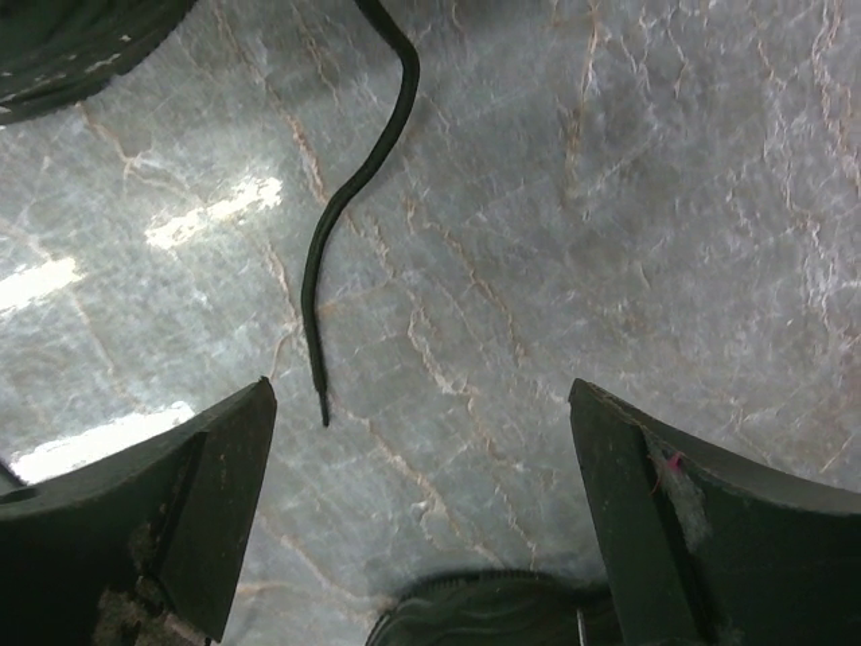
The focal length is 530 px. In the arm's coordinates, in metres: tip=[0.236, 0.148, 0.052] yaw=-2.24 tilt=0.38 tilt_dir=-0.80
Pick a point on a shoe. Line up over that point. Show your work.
Shoe: pixel (63, 47)
Where the gripper would land: (415, 326)
Gap right in the picture ≈ -0.069 m
Gap up in the picture ≈ 0.088 m
Picture right, in the arm's axes = (cos(yaw), sin(yaw)) = (cos(-2.24), sin(-2.24)) = (-0.620, -0.784)
Picture up, in the arm's axes = (-sin(yaw), cos(yaw)) = (0.784, -0.620)
Move = gap right × picture right + gap up × picture up = -0.069 × (-0.620, -0.784) + 0.088 × (0.784, -0.620) = (0.112, 0.000) m
New position = tip + move = (0.236, 0.148) + (0.112, 0.000) = (0.348, 0.148) m
Length of the move = √(0.112² + 0.000²) = 0.112 m
Already lined up (within 0.02 m)? 0.112 ≥ 0.02, so no
